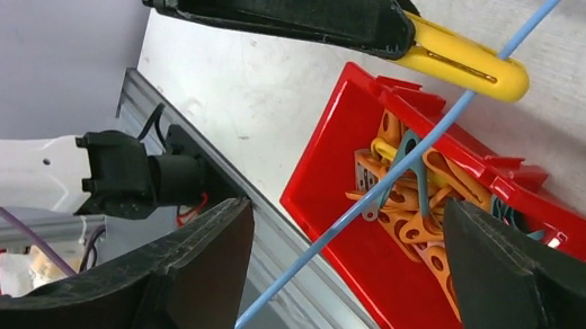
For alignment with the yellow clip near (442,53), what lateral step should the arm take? 1.4 inches to the right.
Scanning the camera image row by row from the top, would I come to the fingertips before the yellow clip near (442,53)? No.
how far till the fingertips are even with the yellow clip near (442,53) Around 1.5 inches to go.
